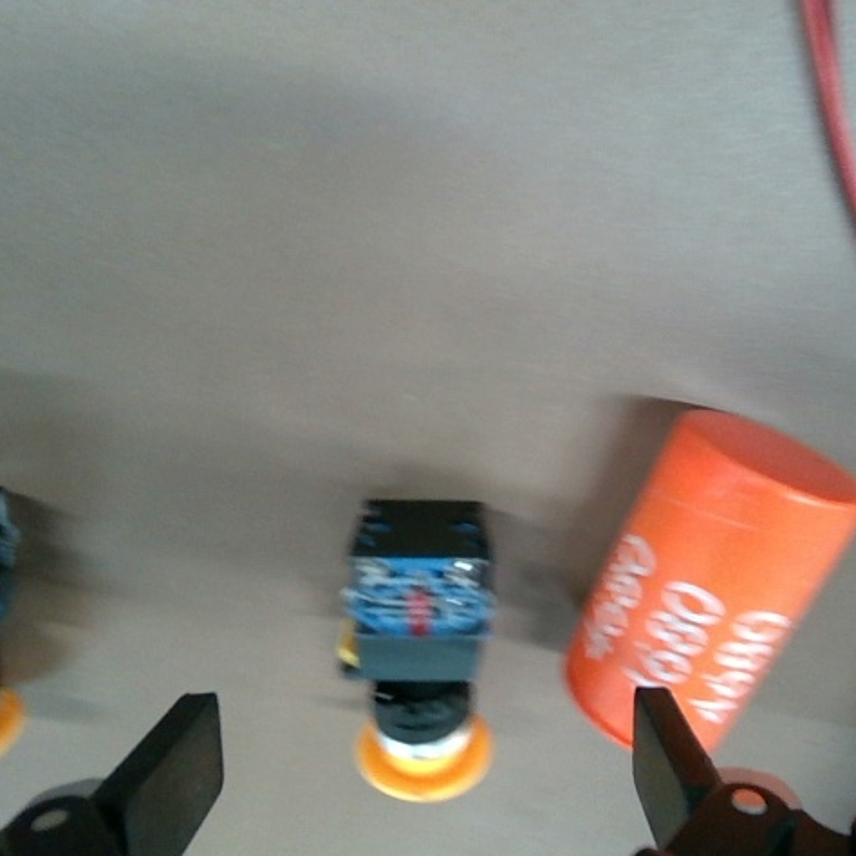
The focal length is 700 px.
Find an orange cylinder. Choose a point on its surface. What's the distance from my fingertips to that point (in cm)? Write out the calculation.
Where the fingertips would meet: at (431, 705), depth: about 16.4 cm
Orange cylinder: at (744, 519), depth: about 15.1 cm
Forward = object depth - fingertip depth = 15.1 - 16.4 = -1.3 cm
Right of the fingertips: about 6.9 cm
Down from the fingertips: about -4.5 cm
Straight-line distance = sqrt(forward^2 + right^2 + down^2) = sqrt((-1.3)^2 + 6.9^2 + (-4.5)^2) = 8.3 cm
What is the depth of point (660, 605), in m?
0.165
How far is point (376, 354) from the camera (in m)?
0.175
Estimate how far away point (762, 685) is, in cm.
22.5
